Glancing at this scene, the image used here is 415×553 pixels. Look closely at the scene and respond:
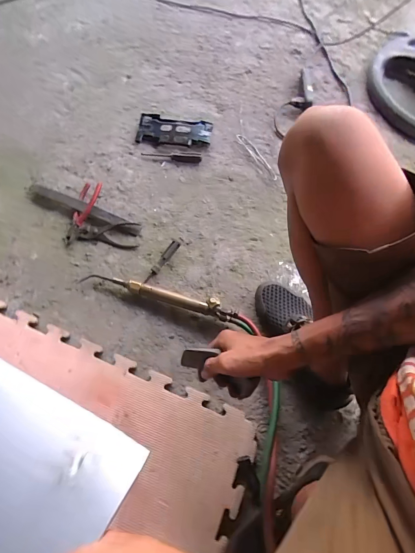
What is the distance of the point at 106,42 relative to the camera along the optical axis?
1063 millimetres

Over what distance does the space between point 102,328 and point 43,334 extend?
0.380 ft

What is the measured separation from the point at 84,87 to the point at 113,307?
734mm

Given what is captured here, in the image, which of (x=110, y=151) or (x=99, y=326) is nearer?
(x=99, y=326)

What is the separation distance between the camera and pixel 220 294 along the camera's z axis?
2.340 ft

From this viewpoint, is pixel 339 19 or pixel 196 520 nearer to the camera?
pixel 196 520

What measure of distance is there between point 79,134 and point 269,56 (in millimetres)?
669

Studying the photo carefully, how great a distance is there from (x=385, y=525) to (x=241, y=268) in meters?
0.520

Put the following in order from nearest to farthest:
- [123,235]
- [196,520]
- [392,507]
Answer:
[392,507]
[196,520]
[123,235]

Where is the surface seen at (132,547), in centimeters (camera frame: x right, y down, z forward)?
(-5.5, 19.9, 23.0)

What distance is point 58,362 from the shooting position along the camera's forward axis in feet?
2.053

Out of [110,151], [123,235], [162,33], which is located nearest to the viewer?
[123,235]

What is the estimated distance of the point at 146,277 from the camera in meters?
0.731

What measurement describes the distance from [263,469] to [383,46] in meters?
1.324

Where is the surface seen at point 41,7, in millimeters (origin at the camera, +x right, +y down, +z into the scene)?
(-612, -991, 1156)

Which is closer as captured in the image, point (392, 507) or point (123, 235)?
point (392, 507)

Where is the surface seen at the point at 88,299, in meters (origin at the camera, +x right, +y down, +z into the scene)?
(-0.270, 0.052, 0.710)

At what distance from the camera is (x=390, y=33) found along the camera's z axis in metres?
1.086

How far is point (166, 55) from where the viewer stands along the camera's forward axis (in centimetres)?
104.4

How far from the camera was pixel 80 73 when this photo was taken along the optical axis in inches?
39.79

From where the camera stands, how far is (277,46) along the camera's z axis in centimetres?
106.1

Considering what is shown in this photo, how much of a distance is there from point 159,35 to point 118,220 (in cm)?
75.4

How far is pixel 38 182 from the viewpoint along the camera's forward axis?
0.837 m
